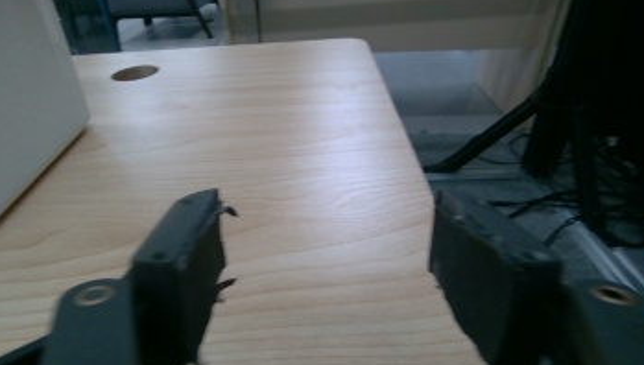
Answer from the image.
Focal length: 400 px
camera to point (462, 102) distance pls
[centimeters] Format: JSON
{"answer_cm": 181.5}
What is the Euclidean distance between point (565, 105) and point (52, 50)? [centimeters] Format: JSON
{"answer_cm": 119.4}
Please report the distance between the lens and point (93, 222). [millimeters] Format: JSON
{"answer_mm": 204}
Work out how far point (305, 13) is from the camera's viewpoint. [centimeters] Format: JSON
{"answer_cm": 132.7}
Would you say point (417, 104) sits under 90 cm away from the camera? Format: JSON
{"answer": false}
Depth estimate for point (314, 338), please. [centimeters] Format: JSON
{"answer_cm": 14.5}
